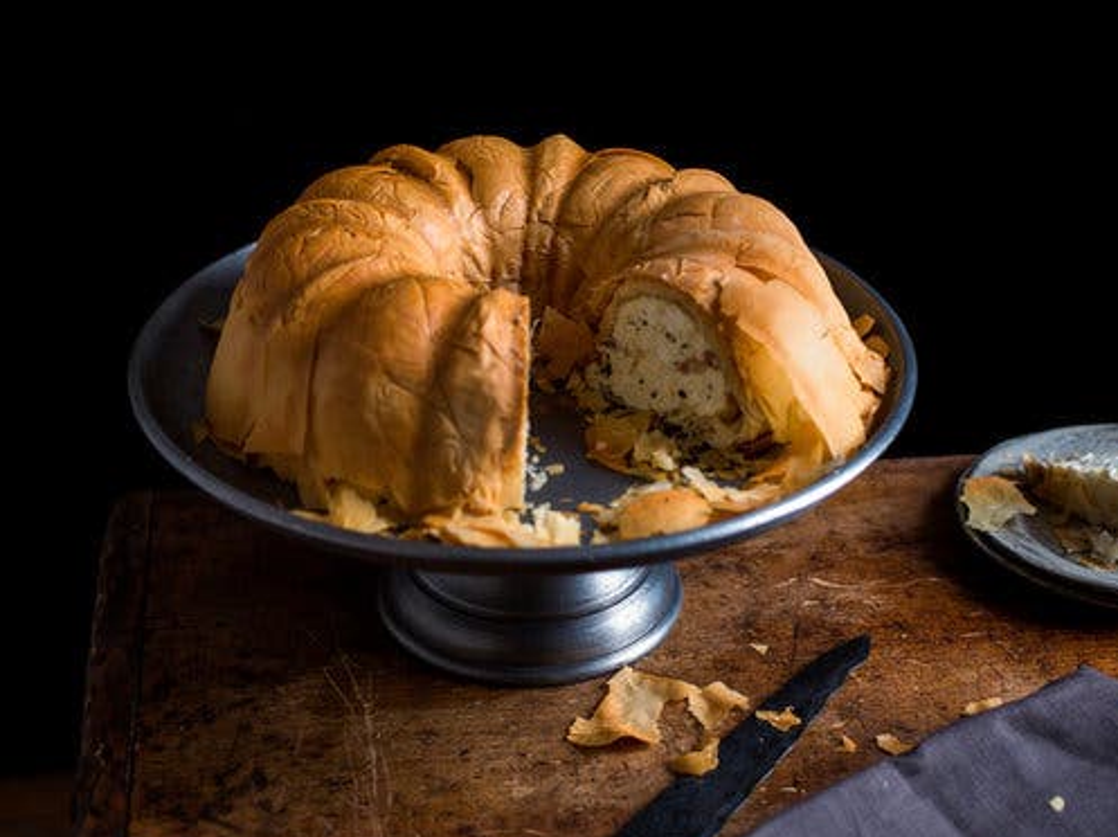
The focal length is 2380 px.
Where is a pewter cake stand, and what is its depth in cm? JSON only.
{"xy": [473, 579], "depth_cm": 94.0}
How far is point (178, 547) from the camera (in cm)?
100.2
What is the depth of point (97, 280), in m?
1.185
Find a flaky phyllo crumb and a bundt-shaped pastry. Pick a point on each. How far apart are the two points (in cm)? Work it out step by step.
Flaky phyllo crumb: at (646, 712), depth ≈ 92.0 cm
Bundt-shaped pastry: at (511, 291), depth ≈ 100.7 cm
Gap across the image ≈ 17.8 cm
Depth gap = 100.7 - 92.0 = 8.7 cm
Straight-line distance = √(gap across the image² + depth gap²) = √(17.8² + 8.7²) = 19.8 cm
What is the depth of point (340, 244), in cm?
94.3
